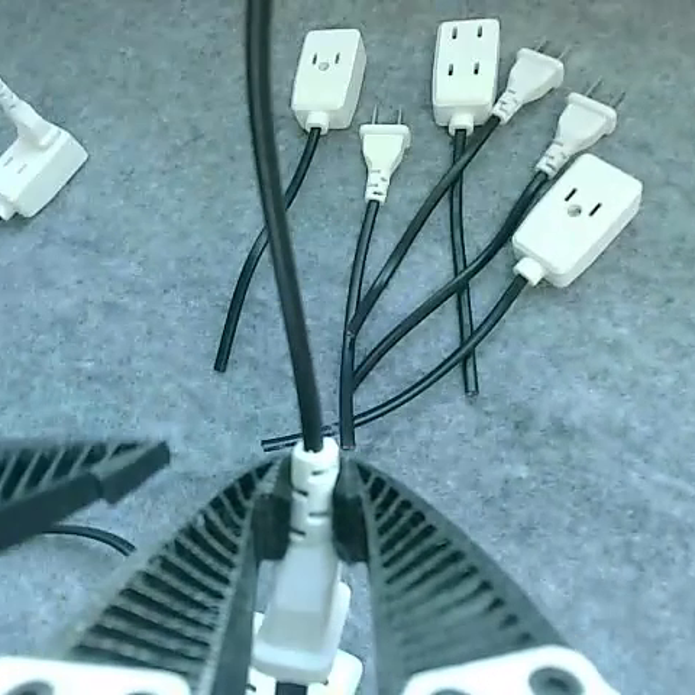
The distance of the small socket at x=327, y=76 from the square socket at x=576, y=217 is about 14.3 cm.
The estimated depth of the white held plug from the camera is 12.4 cm.
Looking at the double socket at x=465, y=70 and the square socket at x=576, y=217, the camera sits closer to the square socket.
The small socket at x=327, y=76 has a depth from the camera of 31.9 cm.
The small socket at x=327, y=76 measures 3.3 cm across.
